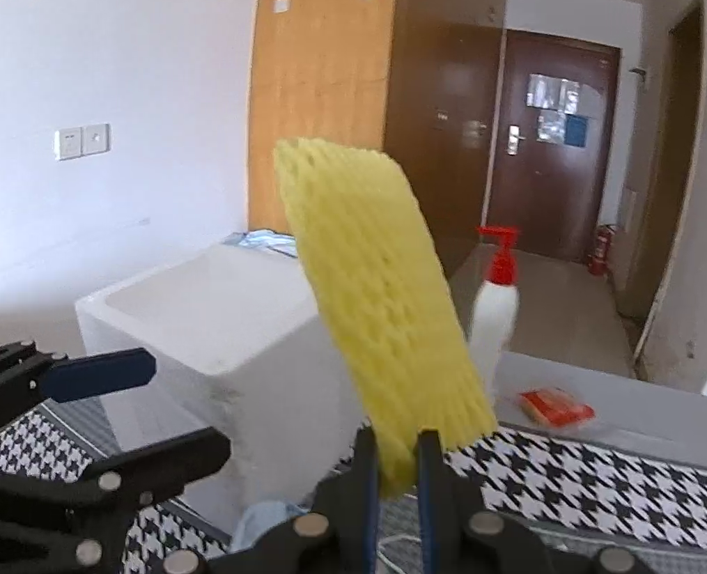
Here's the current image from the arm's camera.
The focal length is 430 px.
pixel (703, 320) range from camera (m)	1.16
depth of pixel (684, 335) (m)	1.32
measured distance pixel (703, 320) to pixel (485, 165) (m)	2.56
